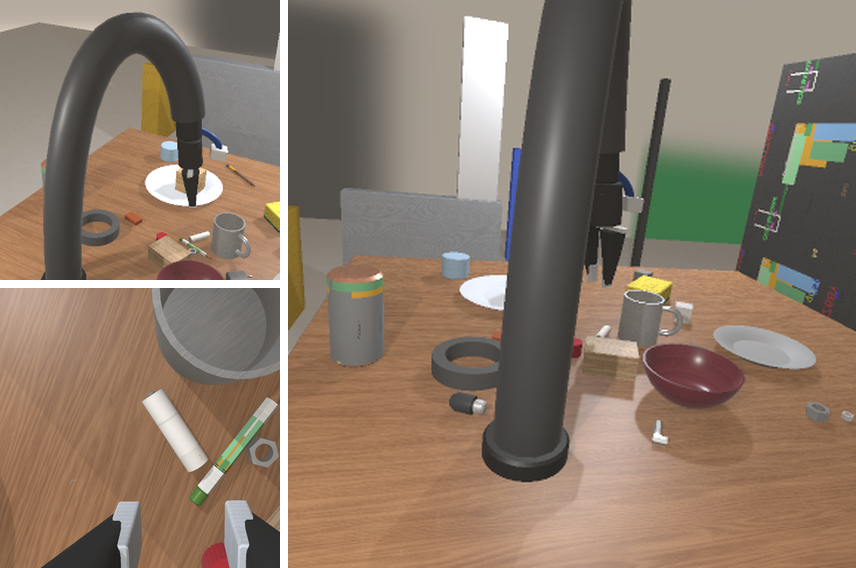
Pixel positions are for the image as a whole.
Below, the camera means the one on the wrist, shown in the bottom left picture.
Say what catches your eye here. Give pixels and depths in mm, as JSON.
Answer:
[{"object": "battery", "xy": [175, 430], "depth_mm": 198}, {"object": "nut", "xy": [270, 456], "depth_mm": 205}, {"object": "pencil", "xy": [237, 446], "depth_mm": 202}]

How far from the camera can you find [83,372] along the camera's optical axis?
21.3 centimetres

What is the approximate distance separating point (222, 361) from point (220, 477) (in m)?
0.069

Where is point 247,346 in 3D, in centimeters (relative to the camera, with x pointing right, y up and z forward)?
(6.3, 4.8, 20.1)

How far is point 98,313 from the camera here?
0.209 metres

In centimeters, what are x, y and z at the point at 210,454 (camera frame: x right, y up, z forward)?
(4.3, -1.6, 21.2)

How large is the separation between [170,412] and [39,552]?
119 millimetres

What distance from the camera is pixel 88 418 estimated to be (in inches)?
8.46

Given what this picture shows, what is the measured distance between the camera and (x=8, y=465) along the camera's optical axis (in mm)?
220

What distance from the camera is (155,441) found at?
21.4 cm

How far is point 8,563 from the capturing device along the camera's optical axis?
0.226 m

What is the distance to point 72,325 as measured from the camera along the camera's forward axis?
21.0 centimetres

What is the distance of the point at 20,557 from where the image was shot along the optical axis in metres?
0.225

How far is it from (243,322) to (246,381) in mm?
34
